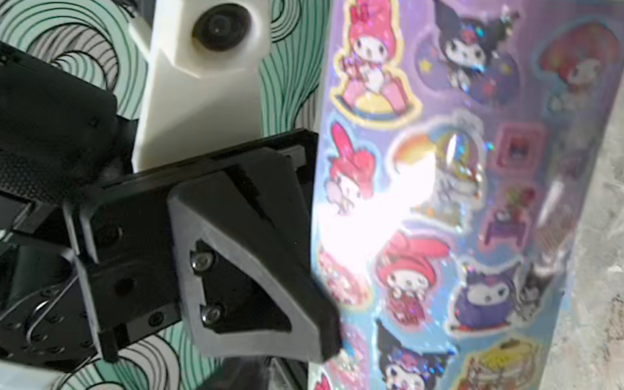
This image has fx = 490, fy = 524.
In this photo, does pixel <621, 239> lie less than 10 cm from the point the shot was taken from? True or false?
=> false
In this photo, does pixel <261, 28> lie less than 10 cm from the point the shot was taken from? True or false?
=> false
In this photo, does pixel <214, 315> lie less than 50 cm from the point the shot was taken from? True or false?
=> true
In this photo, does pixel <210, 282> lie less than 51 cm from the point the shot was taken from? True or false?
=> true
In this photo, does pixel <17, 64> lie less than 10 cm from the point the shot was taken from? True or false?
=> false
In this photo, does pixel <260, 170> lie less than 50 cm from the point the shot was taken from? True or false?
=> true
